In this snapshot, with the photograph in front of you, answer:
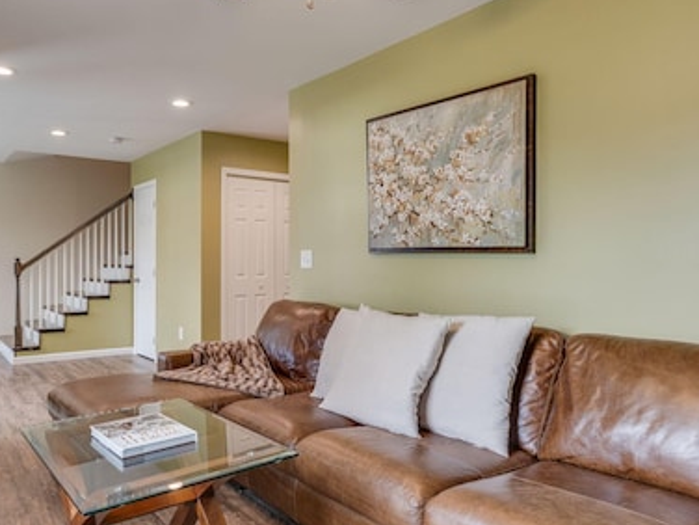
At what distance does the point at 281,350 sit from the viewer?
335 centimetres

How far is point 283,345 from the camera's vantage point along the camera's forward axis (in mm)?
3355

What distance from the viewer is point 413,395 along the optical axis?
2313 millimetres

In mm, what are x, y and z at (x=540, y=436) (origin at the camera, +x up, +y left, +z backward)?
(-665, -713, -2212)

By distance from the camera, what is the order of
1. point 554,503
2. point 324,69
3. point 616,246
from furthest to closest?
point 324,69
point 616,246
point 554,503

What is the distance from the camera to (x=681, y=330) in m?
2.23

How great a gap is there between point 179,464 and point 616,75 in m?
2.25

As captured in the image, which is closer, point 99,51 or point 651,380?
point 651,380

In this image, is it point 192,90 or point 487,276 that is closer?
point 487,276

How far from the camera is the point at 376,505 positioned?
1.88 meters

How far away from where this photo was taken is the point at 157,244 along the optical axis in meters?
5.89

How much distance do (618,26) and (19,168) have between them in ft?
21.5

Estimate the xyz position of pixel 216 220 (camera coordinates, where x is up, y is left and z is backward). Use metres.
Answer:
(0.40, 1.28, -5.15)

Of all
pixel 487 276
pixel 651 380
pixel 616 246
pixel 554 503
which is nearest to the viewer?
pixel 554 503

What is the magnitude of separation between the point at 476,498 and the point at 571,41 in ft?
6.34

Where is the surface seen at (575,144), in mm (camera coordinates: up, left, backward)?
(507, -953, -2527)

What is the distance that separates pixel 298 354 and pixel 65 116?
2.98 meters

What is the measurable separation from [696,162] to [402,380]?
4.46 ft

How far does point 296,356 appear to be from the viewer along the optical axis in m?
3.28

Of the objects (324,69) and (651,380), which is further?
(324,69)

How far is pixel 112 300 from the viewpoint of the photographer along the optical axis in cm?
633

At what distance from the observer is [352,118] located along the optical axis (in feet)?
11.7

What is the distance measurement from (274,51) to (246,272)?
2.59 m
